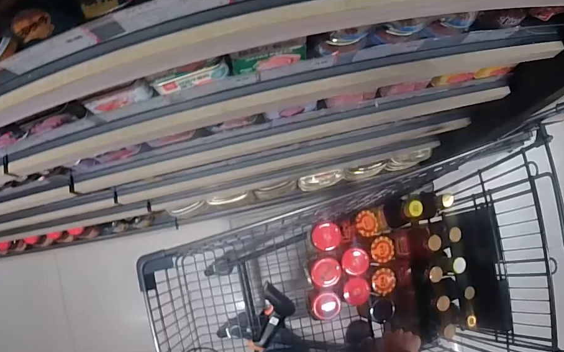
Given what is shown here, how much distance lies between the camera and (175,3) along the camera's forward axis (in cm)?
27.4

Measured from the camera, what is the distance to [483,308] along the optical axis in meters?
0.69

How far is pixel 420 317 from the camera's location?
76.2 centimetres

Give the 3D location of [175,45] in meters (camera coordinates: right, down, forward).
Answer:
(-0.086, -0.107, 0.293)

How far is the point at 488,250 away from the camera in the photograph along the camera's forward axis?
675 mm

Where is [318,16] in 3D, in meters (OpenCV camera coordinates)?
(0.032, -0.132, 0.298)

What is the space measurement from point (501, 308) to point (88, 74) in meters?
0.79

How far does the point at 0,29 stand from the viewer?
10.05 inches

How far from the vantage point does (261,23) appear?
0.964 feet

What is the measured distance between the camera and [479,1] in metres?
0.30

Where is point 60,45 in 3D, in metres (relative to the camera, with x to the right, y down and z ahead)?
(-0.187, -0.111, 0.273)

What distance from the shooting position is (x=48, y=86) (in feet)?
0.95

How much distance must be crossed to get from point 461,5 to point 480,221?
50.9 centimetres

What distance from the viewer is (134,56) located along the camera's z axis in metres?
0.29
